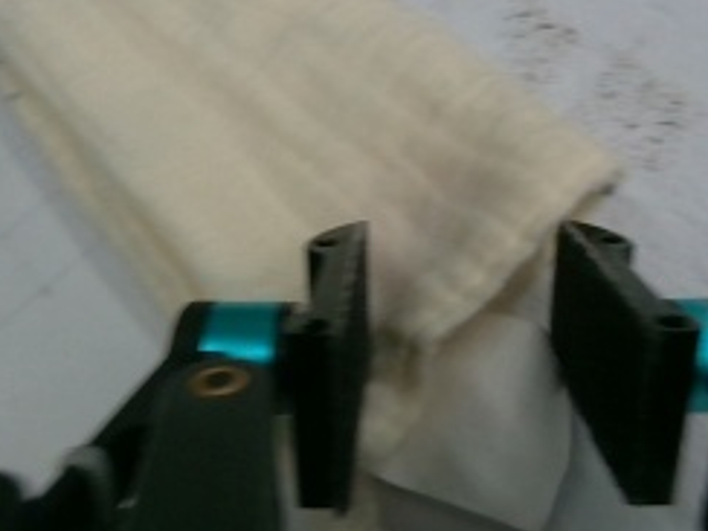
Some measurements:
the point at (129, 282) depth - 128 mm
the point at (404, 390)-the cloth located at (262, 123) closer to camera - the point at (404, 390)
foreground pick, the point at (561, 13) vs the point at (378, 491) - the point at (378, 491)
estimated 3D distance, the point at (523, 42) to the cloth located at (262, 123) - 61 mm
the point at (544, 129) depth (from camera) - 110 mm
